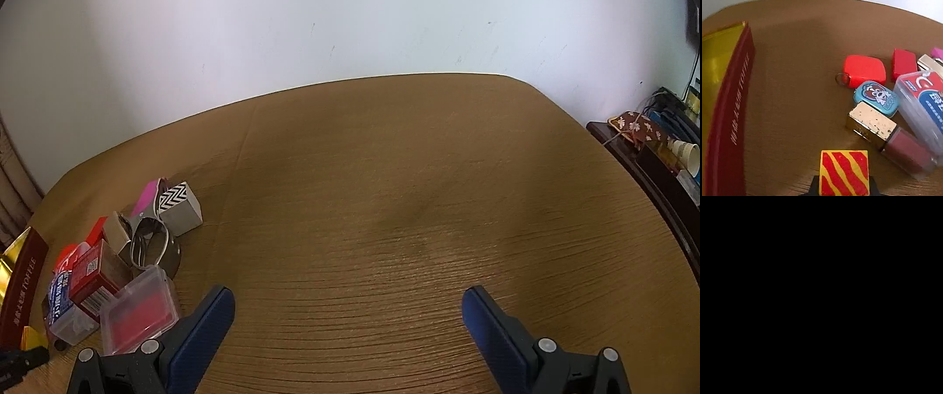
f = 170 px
Question: Under 6 centimetres from the camera, the striped block near (844,173)?
Answer: No.

Question: What distance separates the point at (742,118) from the camera? Answer in centimeters.
Answer: About 16.3 centimetres.

Question: farther from camera: the point at (891,84) than the point at (799,139)?
Answer: Yes.

Question: what's the gap in depth from the point at (876,178) to the point at (718,51)
Answer in centimeters.
Answer: About 9.8 centimetres.

Question: What's the camera's distance to the point at (917,148)? Answer in centimeters.
Answer: About 11.7 centimetres.

